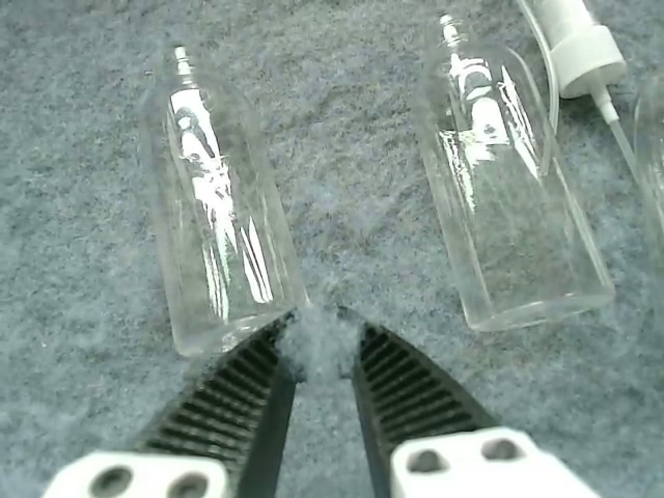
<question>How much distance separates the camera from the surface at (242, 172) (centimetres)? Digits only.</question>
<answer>16.1</answer>
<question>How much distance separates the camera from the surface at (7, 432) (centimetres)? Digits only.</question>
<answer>16.0</answer>
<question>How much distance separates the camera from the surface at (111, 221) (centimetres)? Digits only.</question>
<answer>18.6</answer>
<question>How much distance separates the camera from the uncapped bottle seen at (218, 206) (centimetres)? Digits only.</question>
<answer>14.8</answer>
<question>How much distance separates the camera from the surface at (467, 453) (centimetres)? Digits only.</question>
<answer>7.5</answer>
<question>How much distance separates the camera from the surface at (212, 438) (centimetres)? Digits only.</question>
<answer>8.5</answer>
